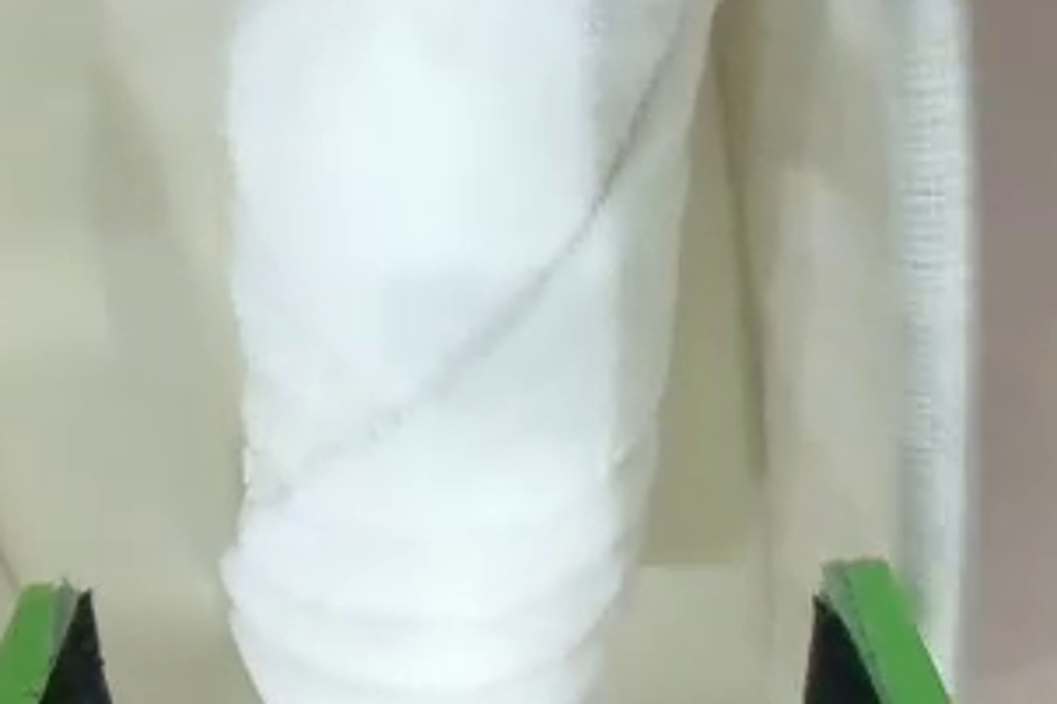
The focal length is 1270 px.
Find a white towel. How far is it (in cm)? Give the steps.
Pixel: (460, 267)
Edges: (227, 216), (682, 237)
Size in pixels = √((682 − 227)² + (237 − 216)²) = 455 px
Actual size ≈ 7.3 cm
Depth = focal length × actual size ÷ size in pixels = 1270 × 7.3 ÷ 455 = 20.4 cm
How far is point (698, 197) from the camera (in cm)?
25.4
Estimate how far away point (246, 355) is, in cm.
21.7
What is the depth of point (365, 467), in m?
0.207
